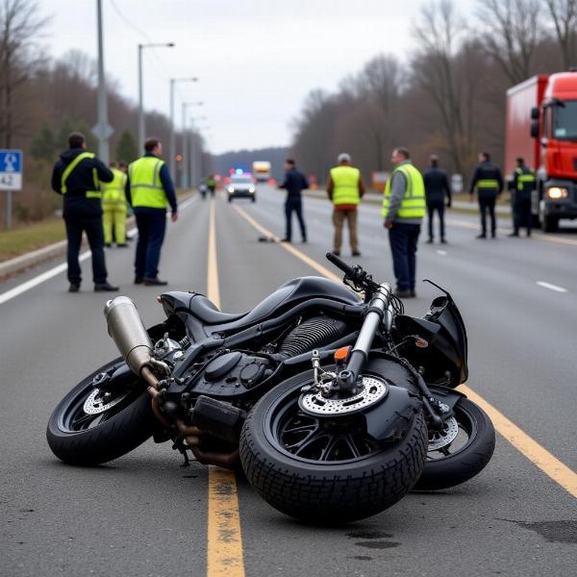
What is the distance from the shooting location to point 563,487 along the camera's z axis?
6.20 meters

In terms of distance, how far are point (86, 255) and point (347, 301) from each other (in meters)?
19.9

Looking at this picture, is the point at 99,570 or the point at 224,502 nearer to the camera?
the point at 99,570

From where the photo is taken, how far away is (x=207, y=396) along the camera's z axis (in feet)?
19.4

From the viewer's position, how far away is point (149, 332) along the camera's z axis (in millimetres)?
7012

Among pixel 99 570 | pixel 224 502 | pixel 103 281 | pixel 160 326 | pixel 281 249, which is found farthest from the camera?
pixel 281 249

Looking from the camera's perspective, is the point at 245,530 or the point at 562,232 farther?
the point at 562,232

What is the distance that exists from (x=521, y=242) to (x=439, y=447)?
24.6 m

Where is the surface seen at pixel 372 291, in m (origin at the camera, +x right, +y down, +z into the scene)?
(0.40, 0.02, 6.32)

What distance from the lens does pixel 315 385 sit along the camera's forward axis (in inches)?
216

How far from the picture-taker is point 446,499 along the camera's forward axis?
5.93 metres

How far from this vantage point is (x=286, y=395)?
5598 mm

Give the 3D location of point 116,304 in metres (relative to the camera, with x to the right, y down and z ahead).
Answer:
(-0.89, 0.08, 6.97)

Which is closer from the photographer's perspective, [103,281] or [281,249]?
[103,281]

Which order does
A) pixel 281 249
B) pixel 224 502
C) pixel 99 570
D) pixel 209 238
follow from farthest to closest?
1. pixel 209 238
2. pixel 281 249
3. pixel 224 502
4. pixel 99 570

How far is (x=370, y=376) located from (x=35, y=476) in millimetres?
1917

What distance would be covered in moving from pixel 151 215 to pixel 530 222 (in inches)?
650

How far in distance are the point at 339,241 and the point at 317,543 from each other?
1990 cm

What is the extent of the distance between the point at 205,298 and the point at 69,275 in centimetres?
1128

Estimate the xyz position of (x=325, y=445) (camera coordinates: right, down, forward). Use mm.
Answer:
(148, 631, 5398)

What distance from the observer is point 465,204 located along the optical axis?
68250 mm

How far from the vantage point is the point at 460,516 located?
18.5ft

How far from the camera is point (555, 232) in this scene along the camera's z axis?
34.8 meters
